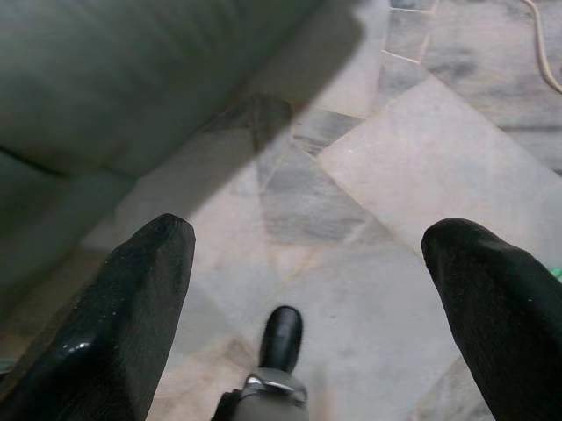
Of pixel column 131, row 315 and pixel column 203, row 59, the lower depth value goes to pixel column 131, row 315.
